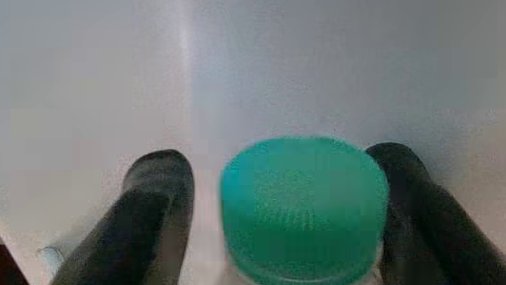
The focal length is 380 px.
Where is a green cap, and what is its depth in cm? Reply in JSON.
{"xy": [303, 213], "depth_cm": 6.7}
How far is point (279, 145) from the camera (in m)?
0.079
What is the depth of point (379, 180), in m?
0.075
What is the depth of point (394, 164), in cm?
8.6
